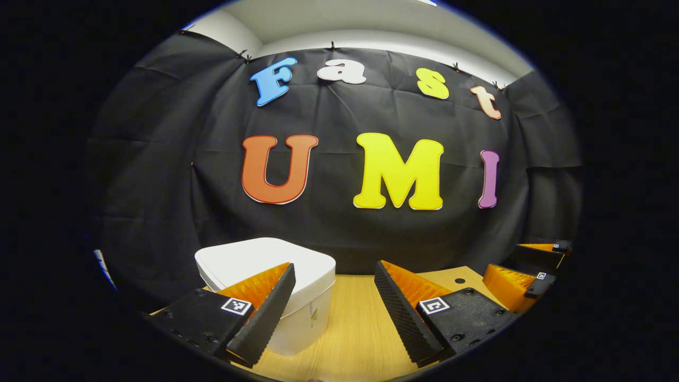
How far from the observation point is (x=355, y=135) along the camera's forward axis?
0.58 metres

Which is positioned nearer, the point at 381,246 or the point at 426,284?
the point at 426,284

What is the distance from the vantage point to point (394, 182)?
566mm

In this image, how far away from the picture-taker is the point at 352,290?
1.668 ft

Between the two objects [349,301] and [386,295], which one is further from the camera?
[349,301]

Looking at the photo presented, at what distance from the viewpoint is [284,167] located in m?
0.59

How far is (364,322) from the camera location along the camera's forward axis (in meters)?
0.34

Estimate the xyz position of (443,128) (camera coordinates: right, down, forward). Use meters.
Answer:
(0.448, -0.323, 0.565)

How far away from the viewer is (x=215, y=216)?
59.9cm

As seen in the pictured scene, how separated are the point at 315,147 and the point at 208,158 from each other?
1.577 feet

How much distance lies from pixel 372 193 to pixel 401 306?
1.668 ft

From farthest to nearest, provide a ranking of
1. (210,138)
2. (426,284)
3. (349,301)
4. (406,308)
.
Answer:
(210,138), (349,301), (426,284), (406,308)

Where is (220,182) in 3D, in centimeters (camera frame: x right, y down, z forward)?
(-48.6, -6.1, 57.9)

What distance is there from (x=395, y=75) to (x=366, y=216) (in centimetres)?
74.8

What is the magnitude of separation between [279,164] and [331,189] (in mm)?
222

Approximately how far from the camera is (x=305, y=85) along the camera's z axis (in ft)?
1.93

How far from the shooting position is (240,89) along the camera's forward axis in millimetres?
575

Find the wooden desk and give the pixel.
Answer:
[360,334]

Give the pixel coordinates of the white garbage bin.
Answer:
[308,272]
